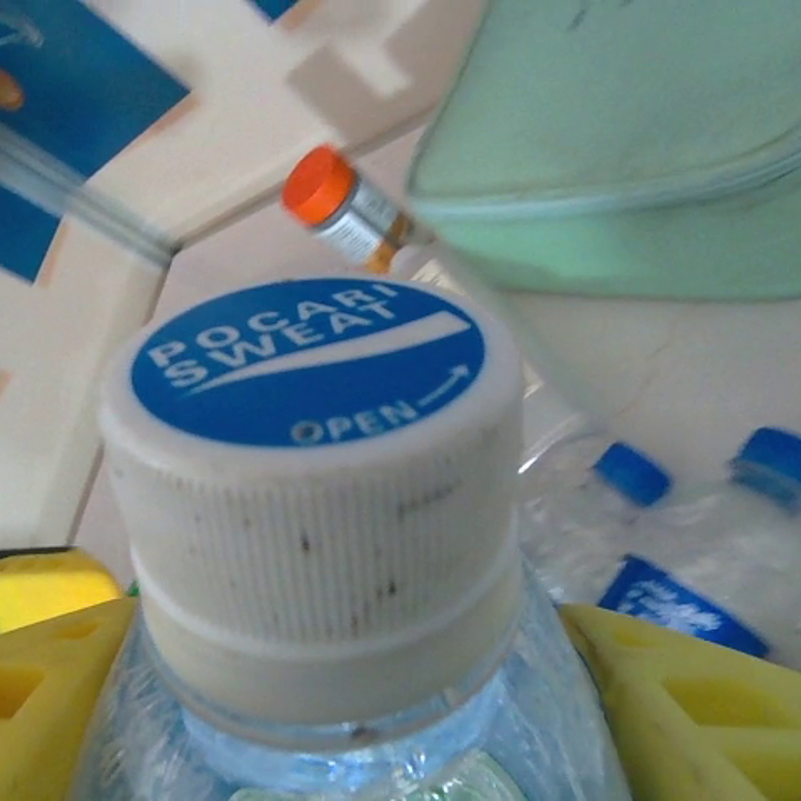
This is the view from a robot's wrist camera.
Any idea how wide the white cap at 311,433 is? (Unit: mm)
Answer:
38 millimeters
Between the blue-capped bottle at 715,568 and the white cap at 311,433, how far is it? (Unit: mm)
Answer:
216 millimeters
